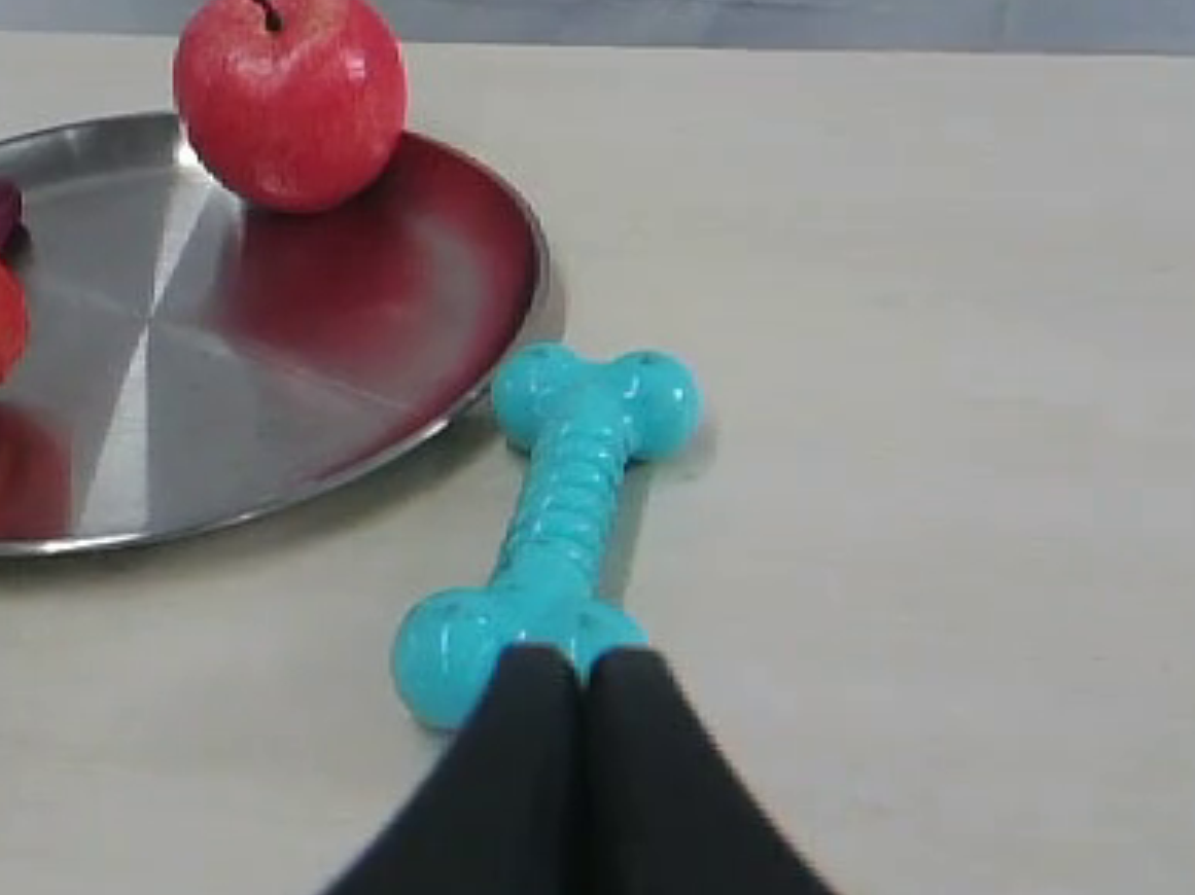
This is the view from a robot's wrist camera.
(1) Does the red apple near <285, 66> have a width below 10 cm? Format: JSON
Solution: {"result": true}
(2) So if the round silver plate near <230, 359> were to go to where the red apple near <285, 66> is, what's that move in the camera's left/right, up/down and forward/back? I need it in centimeters. Positive means right and up and forward. Format: JSON
Solution: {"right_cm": 1.4, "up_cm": 9.9, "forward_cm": 2.3}
(3) To end up at the round silver plate near <230, 359>, should the bone near <588, 421> be nudged left or right? Format: JSON
Solution: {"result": "left"}
(4) Please state whether the red apple near <285, 66> is down or up from the bone near <588, 421> in the image frame. Format: JSON
Solution: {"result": "up"}
